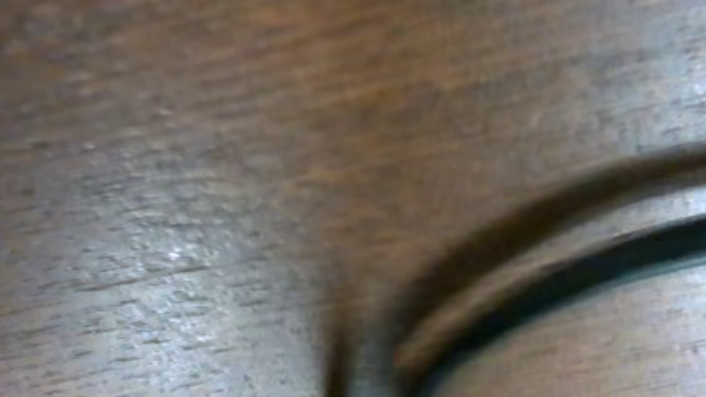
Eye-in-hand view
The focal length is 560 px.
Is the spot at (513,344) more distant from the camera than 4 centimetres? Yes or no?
yes

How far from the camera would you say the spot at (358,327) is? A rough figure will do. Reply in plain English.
The spot at (358,327) has a depth from the camera of 8 centimetres.

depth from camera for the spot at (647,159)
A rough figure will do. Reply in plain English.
From where the picture was taken, the spot at (647,159) is about 6 centimetres away.

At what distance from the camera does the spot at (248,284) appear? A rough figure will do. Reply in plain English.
From where the picture was taken, the spot at (248,284) is about 8 centimetres away.

